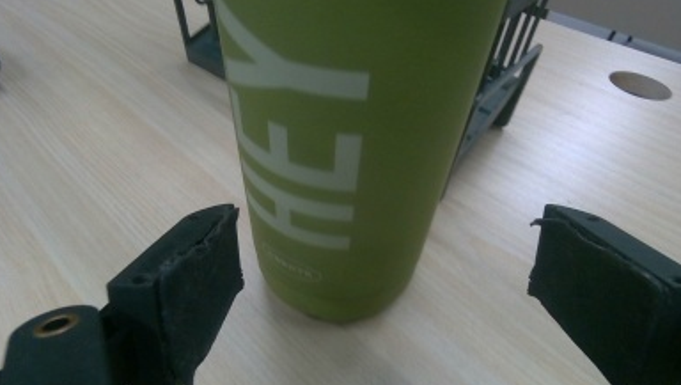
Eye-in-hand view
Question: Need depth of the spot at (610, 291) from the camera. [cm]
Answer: around 7.1 cm

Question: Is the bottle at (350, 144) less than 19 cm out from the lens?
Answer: yes

